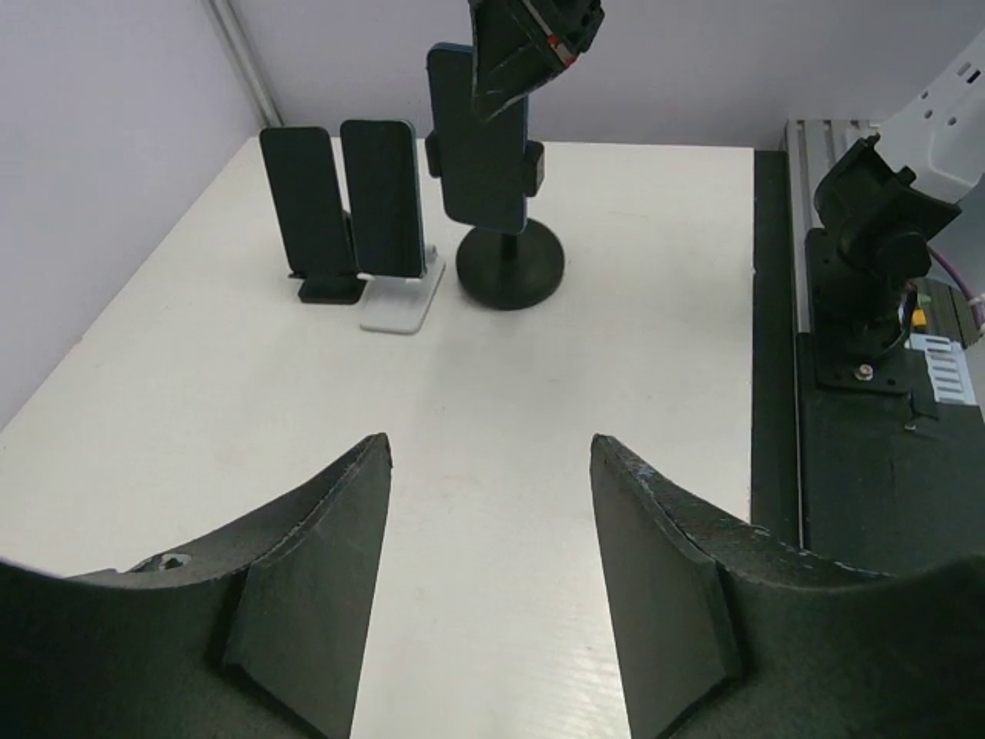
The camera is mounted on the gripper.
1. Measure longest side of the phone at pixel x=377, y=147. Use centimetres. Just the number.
14.2
